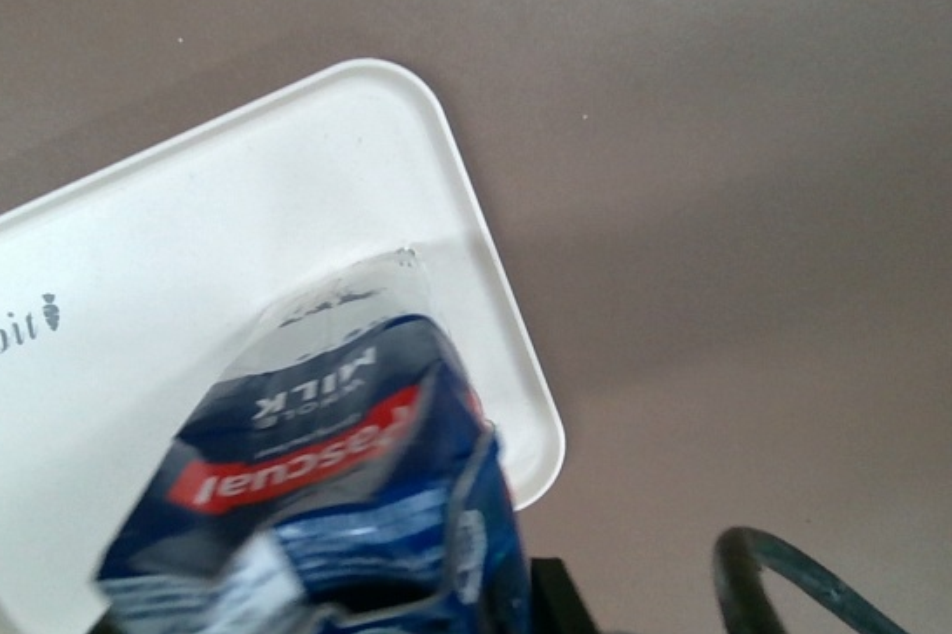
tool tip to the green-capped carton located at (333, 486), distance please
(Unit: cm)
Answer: 6 cm
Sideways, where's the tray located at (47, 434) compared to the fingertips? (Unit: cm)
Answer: left 15 cm
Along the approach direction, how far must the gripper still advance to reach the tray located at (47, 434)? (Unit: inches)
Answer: 6 in
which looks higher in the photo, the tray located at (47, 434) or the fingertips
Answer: the tray located at (47, 434)
